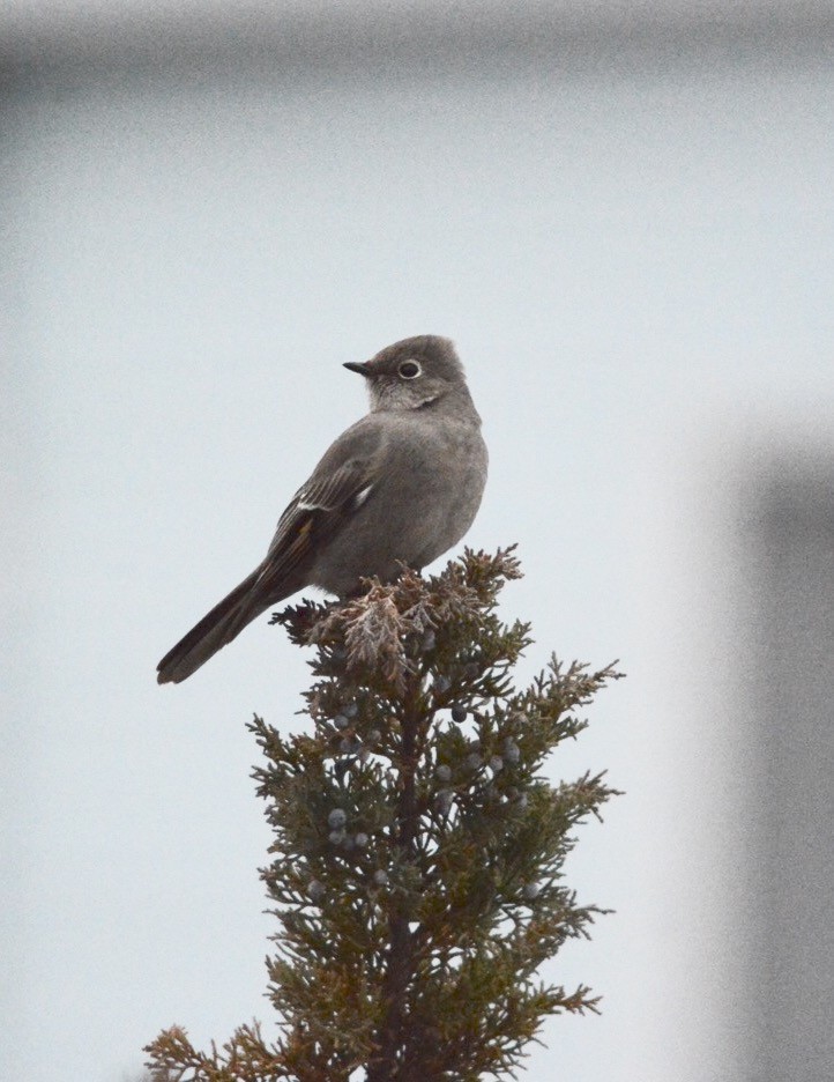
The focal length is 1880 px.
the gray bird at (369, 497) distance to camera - 804 mm
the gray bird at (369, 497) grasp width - 63 mm
